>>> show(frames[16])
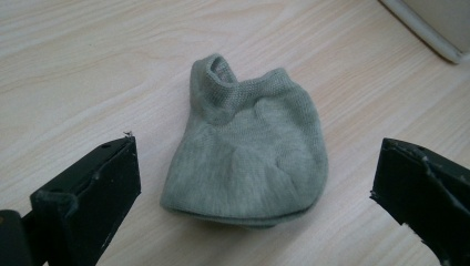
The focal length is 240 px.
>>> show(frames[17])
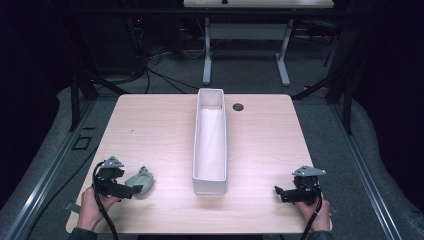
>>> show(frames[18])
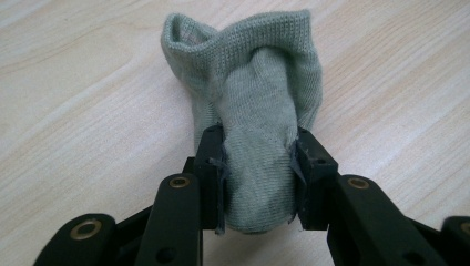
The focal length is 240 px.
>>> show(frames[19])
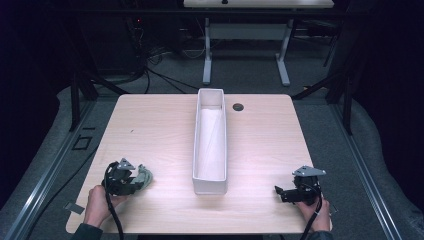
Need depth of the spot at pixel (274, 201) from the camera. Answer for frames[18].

8.4cm

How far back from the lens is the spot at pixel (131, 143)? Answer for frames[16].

8.1cm

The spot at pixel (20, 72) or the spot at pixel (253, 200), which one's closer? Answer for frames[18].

The spot at pixel (253, 200)

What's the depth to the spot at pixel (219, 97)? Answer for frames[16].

12.4cm

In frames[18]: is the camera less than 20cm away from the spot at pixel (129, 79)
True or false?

True

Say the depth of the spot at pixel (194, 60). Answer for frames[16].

16.8cm

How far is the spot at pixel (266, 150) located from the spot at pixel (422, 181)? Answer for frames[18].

8.6cm

